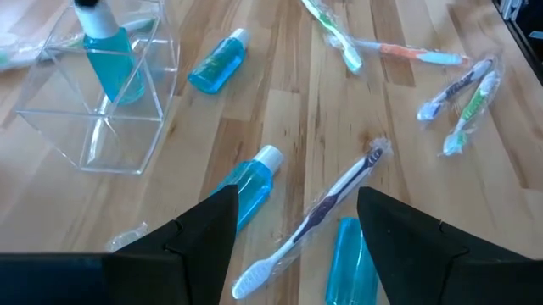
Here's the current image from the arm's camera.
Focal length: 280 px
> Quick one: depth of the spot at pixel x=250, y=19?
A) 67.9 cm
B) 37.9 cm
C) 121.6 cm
B
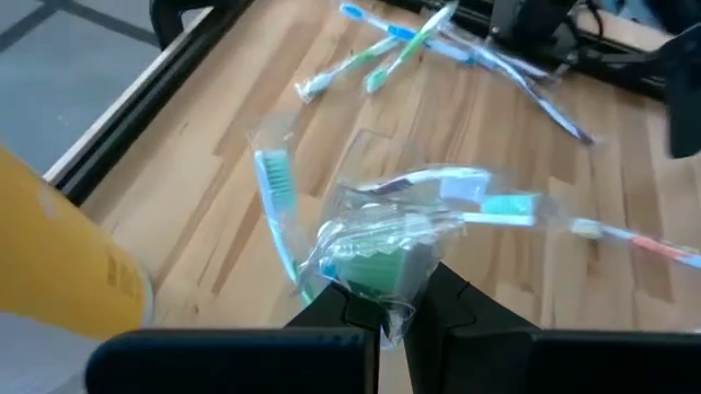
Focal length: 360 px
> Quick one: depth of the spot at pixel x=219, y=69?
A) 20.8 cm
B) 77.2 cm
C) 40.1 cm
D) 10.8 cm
C
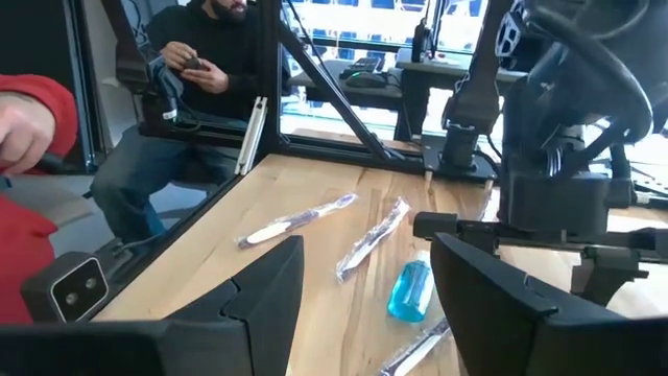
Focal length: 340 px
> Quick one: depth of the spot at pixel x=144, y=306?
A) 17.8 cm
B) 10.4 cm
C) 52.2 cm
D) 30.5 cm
D
